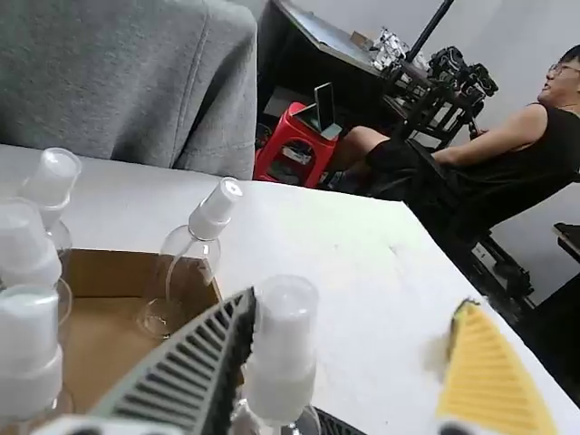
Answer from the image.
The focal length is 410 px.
Input: Distance of the point at 149,214 from the lens?
Output: 40.2 cm
Input: What's the depth to the point at 403,388?
Output: 37.5 cm
Input: The point at 45,23 is how far from the camera?
Output: 34.0 cm
Input: dist the point at 379,254 to the point at 176,55?
Output: 32.5 cm
Input: Which is the more faraway one, the point at 393,358 or the point at 379,254?
Output: The point at 379,254
